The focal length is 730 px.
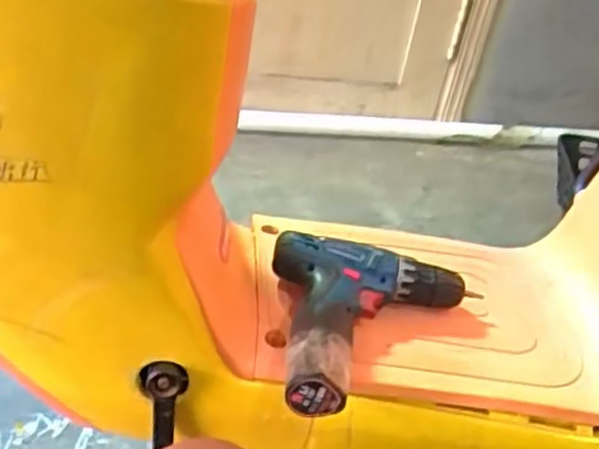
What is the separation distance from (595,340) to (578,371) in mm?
40

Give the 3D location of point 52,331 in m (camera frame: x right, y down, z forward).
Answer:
(-0.189, 0.082, 0.556)

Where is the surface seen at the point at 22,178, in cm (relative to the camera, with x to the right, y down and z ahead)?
(-18.2, -3.0, 47.8)

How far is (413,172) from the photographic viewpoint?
4.591 ft

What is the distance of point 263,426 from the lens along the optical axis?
0.620 meters

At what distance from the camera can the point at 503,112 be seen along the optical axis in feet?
5.306

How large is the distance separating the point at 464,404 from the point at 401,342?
0.076 metres

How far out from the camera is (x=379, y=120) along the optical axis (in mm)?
1489

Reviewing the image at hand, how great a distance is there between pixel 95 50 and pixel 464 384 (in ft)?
1.374

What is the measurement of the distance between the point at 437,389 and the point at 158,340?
0.809ft

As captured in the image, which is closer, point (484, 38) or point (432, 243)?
point (432, 243)

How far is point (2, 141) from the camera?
18.14 inches

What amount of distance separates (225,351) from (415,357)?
0.171 m

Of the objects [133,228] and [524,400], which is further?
[524,400]

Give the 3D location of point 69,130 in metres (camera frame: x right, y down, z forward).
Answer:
(-0.146, -0.060, 0.460)

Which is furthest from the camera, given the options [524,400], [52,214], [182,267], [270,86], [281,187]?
[270,86]

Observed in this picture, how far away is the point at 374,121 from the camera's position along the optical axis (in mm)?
1492

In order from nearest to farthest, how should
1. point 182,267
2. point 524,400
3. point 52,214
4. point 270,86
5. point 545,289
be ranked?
point 52,214 → point 182,267 → point 524,400 → point 545,289 → point 270,86

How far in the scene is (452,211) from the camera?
1356 mm

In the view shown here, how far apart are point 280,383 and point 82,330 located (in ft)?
0.549

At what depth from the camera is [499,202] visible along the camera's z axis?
4.562ft

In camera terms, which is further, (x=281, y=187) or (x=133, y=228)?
(x=281, y=187)

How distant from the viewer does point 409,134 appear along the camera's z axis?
1497 millimetres
